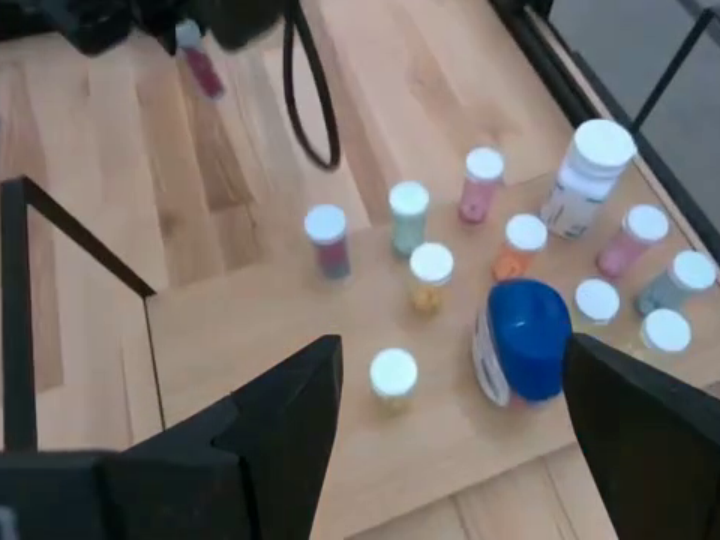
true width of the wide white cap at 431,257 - 1.0 in
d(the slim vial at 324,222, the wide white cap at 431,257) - 2.8 in
